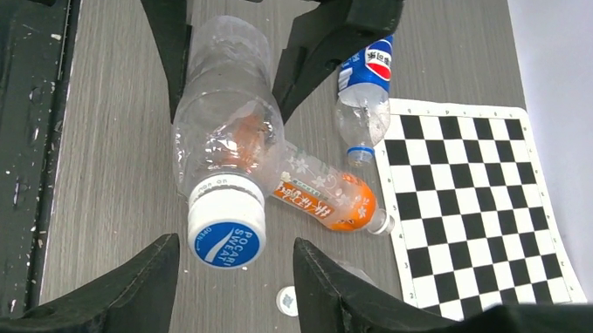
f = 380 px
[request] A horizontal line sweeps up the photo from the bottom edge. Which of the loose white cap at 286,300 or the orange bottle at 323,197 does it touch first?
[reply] the loose white cap
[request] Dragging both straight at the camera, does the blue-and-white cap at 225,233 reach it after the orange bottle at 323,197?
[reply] no
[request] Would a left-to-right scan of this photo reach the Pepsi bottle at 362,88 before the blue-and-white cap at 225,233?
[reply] no
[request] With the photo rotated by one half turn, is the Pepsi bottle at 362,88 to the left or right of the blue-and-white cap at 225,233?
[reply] left
